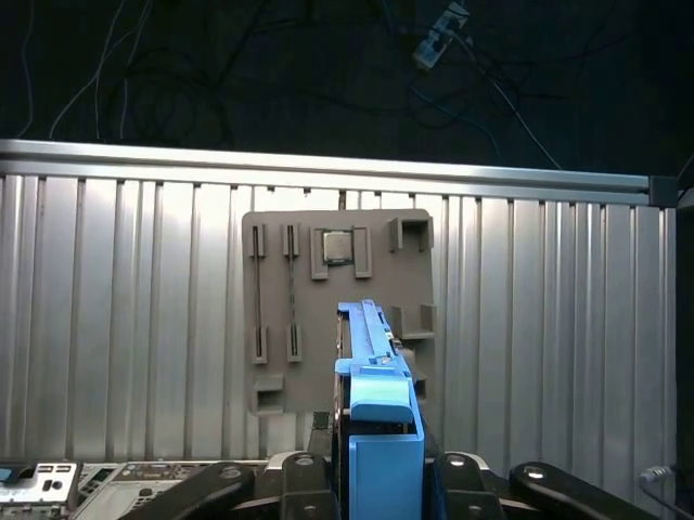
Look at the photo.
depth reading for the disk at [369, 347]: 16 cm
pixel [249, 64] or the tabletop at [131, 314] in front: the tabletop at [131, 314]
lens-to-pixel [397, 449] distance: 11 cm
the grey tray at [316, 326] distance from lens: 47 cm
